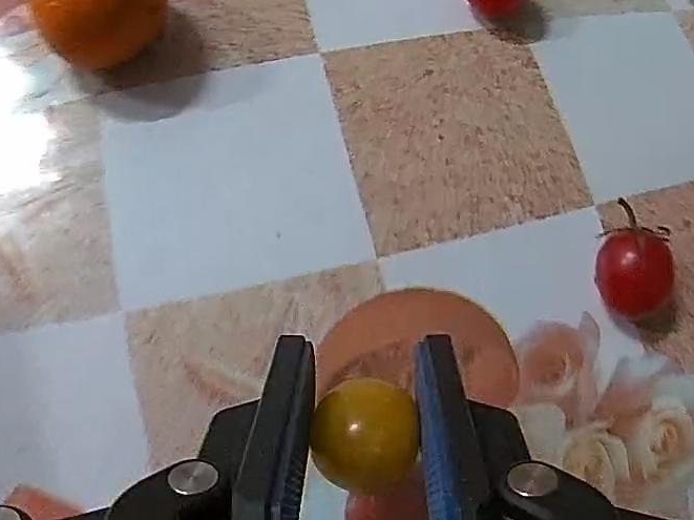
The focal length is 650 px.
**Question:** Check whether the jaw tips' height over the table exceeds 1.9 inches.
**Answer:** No

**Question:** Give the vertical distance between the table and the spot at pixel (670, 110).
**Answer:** 0.0 inches

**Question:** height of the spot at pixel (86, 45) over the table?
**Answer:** 0.7 inches

